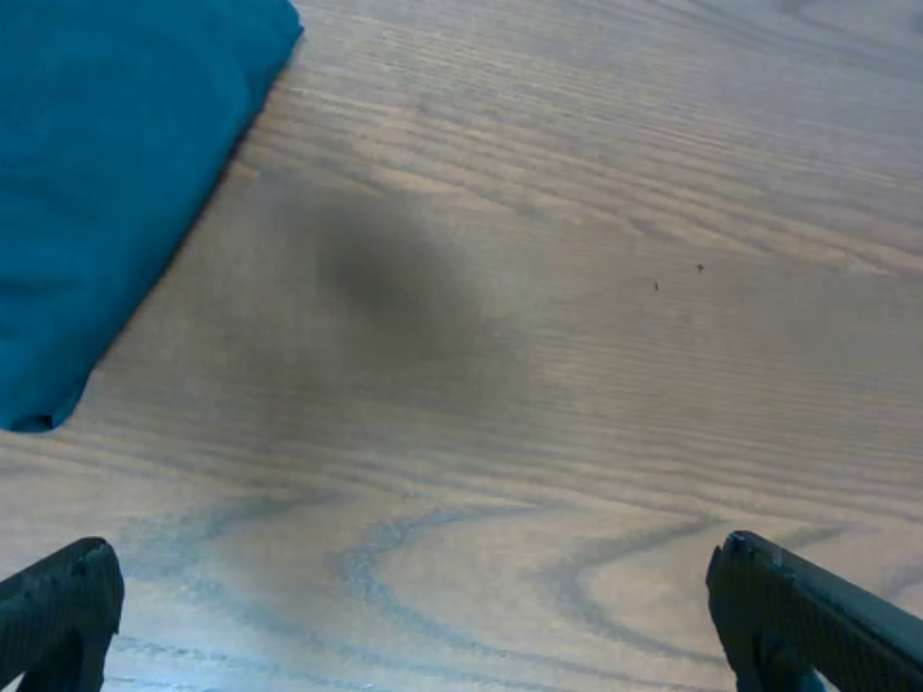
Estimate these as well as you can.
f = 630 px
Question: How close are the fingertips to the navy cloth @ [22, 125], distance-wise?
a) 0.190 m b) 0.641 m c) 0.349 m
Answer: c)

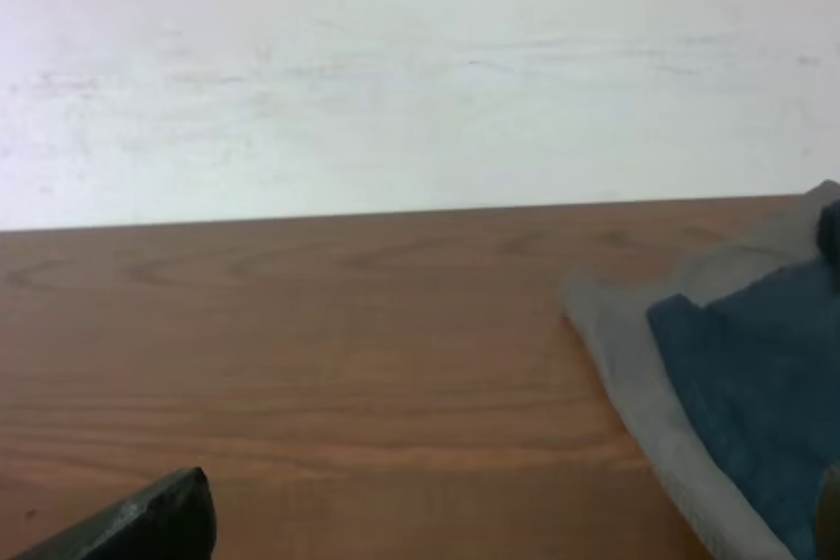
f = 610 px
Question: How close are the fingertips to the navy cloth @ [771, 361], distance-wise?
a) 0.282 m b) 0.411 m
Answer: a)

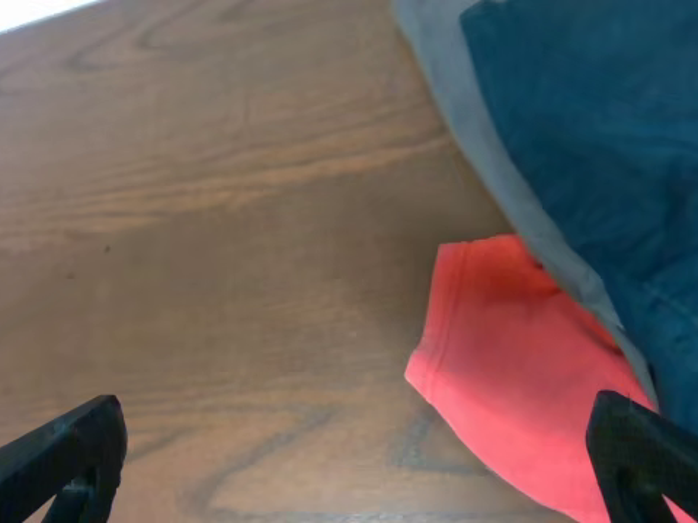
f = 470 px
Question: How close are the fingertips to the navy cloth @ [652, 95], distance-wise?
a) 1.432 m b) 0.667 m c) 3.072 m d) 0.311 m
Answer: d)

